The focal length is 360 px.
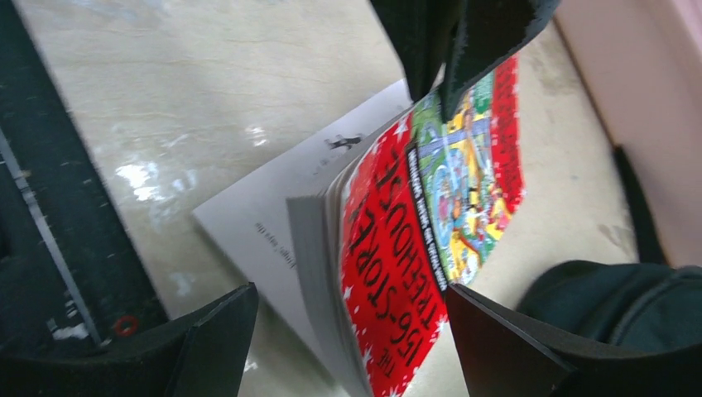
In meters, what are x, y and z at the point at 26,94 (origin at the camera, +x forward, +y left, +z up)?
(0.172, 0.160, 0.053)

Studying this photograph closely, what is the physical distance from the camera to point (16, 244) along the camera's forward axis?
0.15m

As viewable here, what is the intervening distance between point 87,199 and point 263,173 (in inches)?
3.44

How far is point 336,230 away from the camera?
11.1 cm

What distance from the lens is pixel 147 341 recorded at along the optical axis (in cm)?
8.2

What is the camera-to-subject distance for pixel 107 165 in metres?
0.18

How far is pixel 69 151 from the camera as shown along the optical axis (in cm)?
17.3

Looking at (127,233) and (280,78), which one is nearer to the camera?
(127,233)

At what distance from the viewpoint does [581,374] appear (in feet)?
0.20

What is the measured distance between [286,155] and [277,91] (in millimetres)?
46

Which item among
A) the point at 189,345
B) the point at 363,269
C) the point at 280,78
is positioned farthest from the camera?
the point at 280,78

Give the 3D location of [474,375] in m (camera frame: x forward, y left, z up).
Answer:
(0.113, -0.037, -0.055)

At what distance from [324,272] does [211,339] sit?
3.9 centimetres

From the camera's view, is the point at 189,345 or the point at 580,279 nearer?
the point at 189,345

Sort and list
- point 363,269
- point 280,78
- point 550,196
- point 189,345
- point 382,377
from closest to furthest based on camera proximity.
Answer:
point 189,345, point 363,269, point 382,377, point 280,78, point 550,196

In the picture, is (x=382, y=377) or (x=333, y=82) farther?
(x=333, y=82)

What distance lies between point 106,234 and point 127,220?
0.035ft

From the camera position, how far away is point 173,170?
0.19 meters

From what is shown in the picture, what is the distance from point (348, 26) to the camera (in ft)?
0.93

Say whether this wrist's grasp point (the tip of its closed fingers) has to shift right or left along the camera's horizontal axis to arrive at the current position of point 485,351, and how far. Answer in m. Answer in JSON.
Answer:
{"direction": "right", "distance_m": 0.039}

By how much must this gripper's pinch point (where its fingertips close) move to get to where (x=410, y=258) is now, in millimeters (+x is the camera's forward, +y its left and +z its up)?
(6, -25, 12)

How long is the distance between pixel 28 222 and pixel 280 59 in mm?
166

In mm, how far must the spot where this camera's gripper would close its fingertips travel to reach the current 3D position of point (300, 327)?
66

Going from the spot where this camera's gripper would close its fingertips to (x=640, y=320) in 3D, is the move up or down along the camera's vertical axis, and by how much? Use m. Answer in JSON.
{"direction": "down", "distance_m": 0.037}

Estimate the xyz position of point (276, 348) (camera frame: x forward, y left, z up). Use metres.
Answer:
(0.188, 0.042, -0.077)

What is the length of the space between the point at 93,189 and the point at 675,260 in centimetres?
52.0

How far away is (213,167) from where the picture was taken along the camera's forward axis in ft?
0.66
